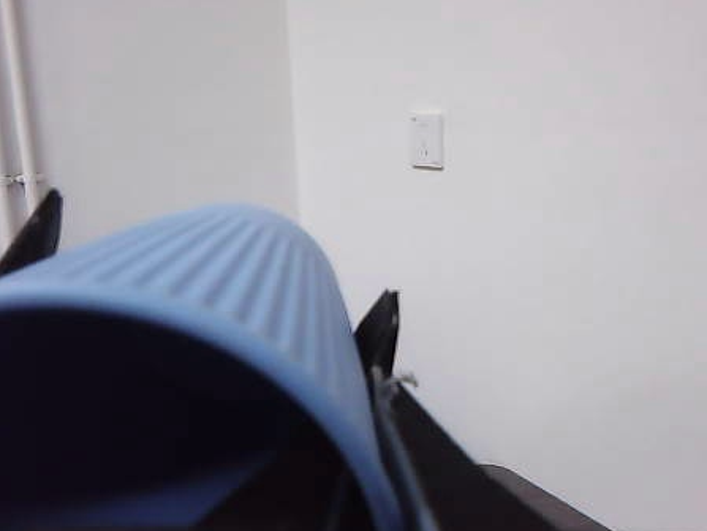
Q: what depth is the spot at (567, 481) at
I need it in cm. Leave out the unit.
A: 97.1
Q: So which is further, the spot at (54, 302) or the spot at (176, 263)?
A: spot at (176, 263)
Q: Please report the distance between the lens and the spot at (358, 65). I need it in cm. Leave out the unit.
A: 116.1
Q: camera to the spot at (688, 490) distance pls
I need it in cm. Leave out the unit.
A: 81.9
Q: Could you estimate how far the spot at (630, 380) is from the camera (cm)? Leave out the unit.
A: 85.7
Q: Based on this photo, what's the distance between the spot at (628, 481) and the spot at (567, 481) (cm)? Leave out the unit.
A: 10.2
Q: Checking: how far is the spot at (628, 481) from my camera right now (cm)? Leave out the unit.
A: 88.7
